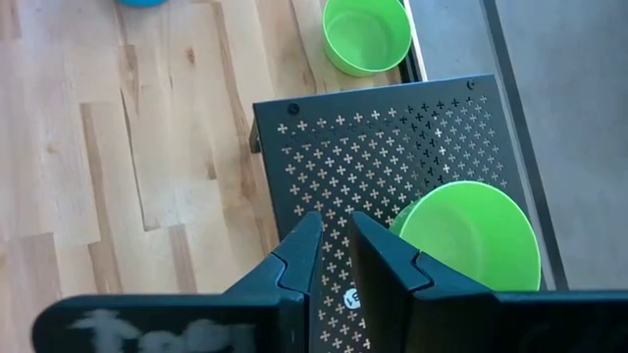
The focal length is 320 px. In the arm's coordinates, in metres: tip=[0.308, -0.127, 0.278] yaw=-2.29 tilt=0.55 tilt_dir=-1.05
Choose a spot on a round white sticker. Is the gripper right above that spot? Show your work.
Round white sticker: at (349, 297)
Going straight down, the gripper lands at: (274, 226)
Offset right in the picture ≈ 0.047 m
Offset up in the picture ≈ -0.054 m
Picture right, in the arm's axes = (cos(yaw), sin(yaw)) = (cos(-2.29), sin(-2.29)) = (-0.659, -0.752)
Picture up, in the arm's axes = (-sin(yaw), cos(yaw)) = (0.752, -0.659)
Move = offset right · picture right + offset up · picture up = 0.047 · (-0.659, -0.752) + (-0.054) · (0.752, -0.659) = (-0.072, 0.000) m
Goal = tip + move = (0.308, -0.127) + (-0.072, 0.000) = (0.236, -0.127) m
Length of the move = √((-0.072)² + 0.000²) = 0.072 m
Lined up (within 0.02 m)? 0.072 ≥ 0.02, so no
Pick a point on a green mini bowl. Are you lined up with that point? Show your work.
Green mini bowl: at (365, 24)
Going straight down, the gripper lands at: (274, 226)
Offset right in the picture ≈ 0.117 m
Offset up in the picture ≈ 0.278 m
Picture right, in the arm's axes = (cos(yaw), sin(yaw)) = (cos(-2.29), sin(-2.29)) = (-0.659, -0.752)
Picture up, in the arm's axes = (-sin(yaw), cos(yaw)) = (0.752, -0.659)
Move = offset right · picture right + offset up · picture up = 0.117 · (-0.659, -0.752) + 0.278 · (0.752, -0.659) = (0.132, -0.271) m
Goal = tip + move = (0.308, -0.127) + (0.132, -0.271) = (0.440, -0.398) m
Length of the move = √(0.132² + (-0.271)²) = 0.301 m
Lined up (within 0.02 m)? 0.301 ≥ 0.02, so no
